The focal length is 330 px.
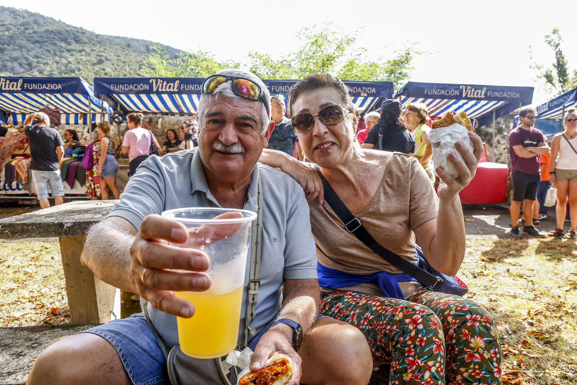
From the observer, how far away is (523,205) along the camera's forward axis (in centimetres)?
619

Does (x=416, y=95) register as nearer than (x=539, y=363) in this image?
No

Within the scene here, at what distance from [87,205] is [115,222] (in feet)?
7.11

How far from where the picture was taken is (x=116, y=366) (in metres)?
1.18

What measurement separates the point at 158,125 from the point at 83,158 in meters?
3.99

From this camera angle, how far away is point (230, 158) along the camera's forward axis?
154 centimetres

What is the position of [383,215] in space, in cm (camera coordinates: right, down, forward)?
(54, 13, 190)

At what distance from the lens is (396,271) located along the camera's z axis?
1.91 m

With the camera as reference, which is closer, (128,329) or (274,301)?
(128,329)

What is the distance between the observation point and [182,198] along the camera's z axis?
1.51 metres

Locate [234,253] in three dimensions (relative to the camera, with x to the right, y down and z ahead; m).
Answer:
(-0.14, 0.16, 0.87)

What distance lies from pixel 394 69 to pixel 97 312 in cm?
2554

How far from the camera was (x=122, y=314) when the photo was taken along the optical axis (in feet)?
9.69

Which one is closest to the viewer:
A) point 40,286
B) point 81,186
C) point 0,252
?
point 40,286

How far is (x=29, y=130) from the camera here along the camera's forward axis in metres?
6.62

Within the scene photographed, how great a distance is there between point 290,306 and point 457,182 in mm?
910

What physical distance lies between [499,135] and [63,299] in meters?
14.0

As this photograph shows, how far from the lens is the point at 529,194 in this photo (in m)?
6.06

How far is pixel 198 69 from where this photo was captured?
85.3 feet

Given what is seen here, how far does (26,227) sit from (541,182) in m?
9.44

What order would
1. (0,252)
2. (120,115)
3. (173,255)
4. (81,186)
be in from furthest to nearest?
(120,115)
(81,186)
(0,252)
(173,255)

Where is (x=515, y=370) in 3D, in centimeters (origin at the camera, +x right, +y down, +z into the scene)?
(165, 130, 243)

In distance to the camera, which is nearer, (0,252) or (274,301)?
(274,301)
